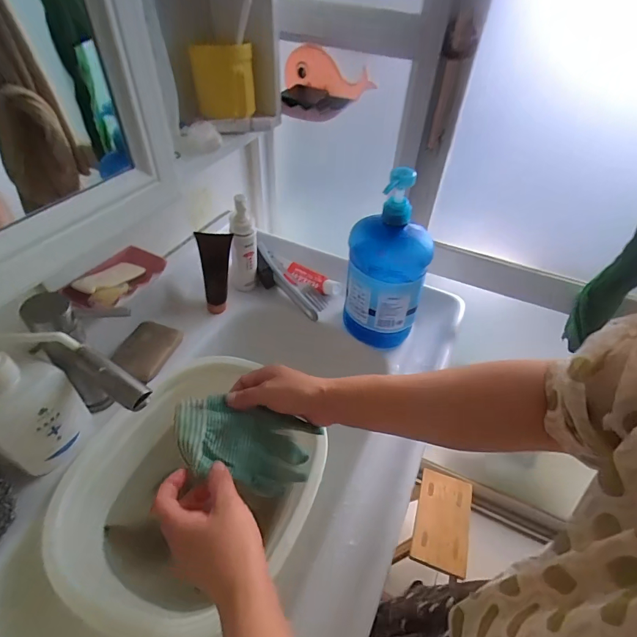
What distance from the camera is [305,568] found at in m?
0.387

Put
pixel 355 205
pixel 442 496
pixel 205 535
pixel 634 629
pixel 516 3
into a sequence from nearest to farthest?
pixel 634 629
pixel 205 535
pixel 516 3
pixel 355 205
pixel 442 496

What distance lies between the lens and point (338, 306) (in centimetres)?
66.4

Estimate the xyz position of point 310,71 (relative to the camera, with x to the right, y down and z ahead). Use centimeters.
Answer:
(-1.3, -38.4, 58.6)

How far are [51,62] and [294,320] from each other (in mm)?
809

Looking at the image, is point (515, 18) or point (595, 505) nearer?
point (595, 505)

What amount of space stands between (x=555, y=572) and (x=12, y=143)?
1239mm

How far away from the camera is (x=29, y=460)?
1.370 ft

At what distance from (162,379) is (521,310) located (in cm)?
71.0

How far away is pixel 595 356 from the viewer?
0.899 feet

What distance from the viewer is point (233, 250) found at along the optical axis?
594mm

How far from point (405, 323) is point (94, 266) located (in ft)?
1.419

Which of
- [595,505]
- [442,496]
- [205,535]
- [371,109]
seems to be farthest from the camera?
[442,496]

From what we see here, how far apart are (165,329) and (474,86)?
1.905ft

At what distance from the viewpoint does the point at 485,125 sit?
601mm

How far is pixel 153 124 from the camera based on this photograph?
36.6 centimetres

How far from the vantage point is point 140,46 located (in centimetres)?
32.1

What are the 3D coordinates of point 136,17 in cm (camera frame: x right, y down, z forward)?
(-14.8, -24.6, 30.7)

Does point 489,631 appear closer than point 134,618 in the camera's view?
Yes

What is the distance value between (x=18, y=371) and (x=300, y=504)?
1.073ft

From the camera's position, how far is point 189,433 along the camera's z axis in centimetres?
38.2

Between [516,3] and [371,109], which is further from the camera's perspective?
[371,109]

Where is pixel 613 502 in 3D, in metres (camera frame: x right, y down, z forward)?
(0.182, 0.113, 0.232)
